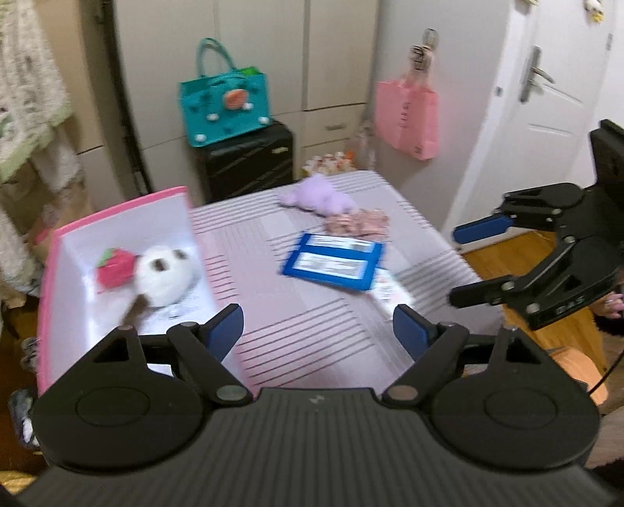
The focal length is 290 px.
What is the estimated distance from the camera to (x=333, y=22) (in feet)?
3.067

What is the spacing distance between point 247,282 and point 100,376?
1.099ft

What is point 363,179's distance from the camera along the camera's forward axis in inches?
22.62

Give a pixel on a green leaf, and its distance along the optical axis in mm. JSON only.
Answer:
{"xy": [106, 257], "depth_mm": 290}

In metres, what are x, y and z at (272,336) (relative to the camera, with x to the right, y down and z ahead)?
(-0.050, 0.114, 0.330)

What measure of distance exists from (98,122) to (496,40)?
1424 millimetres

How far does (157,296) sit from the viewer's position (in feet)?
1.001

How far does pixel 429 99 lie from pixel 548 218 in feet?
2.814

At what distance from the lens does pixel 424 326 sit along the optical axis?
0.370 ft

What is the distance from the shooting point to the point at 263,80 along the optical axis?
840mm

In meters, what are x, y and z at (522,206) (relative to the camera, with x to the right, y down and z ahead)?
(0.183, -0.030, 0.208)

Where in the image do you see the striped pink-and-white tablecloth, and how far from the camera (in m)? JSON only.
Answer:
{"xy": [312, 312], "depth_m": 0.357}

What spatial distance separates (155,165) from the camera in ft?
3.261

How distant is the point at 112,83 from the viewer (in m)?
0.882

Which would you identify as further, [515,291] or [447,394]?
[515,291]

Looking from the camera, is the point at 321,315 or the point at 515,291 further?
the point at 321,315

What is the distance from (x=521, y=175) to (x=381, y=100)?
27.64 inches

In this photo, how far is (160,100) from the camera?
84.2 cm
